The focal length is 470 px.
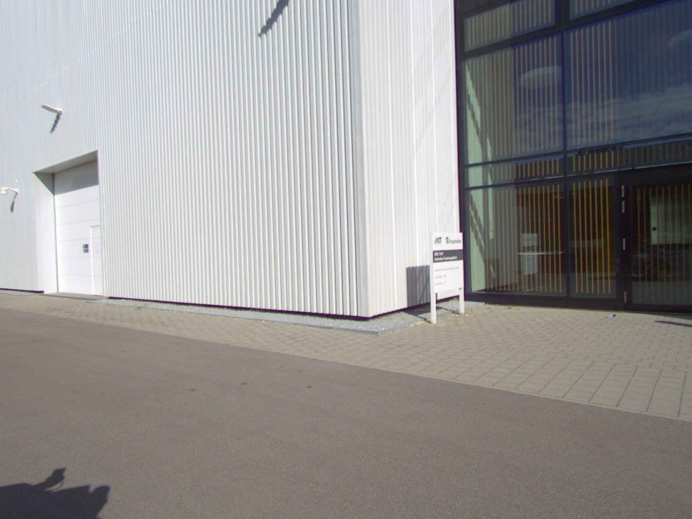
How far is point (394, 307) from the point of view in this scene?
8.44 metres

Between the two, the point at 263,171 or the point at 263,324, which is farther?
the point at 263,171

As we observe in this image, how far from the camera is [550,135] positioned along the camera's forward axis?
9.81m

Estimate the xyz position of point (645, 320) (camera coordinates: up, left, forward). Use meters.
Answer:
(-0.93, -4.70, 7.90)

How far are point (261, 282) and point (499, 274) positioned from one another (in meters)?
6.72

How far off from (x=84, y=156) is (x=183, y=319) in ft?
26.0

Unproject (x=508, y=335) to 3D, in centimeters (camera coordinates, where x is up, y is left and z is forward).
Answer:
(-105, -232, 703)

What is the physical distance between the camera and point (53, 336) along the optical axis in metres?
8.12

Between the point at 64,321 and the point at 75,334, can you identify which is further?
the point at 64,321

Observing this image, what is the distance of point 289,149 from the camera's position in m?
8.76

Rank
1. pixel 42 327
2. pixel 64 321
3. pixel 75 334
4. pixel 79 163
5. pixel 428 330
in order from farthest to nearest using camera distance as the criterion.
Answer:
pixel 79 163, pixel 64 321, pixel 42 327, pixel 75 334, pixel 428 330

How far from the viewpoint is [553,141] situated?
31.8 ft

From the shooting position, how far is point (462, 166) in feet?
35.8

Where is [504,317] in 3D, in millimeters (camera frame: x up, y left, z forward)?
(-989, -2761, 8581)

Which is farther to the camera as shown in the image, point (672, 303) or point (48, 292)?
point (48, 292)

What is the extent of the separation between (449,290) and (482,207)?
14.1ft

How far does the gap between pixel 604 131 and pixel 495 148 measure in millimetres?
3665

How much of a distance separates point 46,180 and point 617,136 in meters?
17.7

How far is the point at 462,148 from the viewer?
1081 cm

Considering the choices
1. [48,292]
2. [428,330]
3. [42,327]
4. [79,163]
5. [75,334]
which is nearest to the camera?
[428,330]

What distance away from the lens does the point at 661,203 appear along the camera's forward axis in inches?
347

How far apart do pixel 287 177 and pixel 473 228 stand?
178 inches

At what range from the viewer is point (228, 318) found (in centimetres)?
915
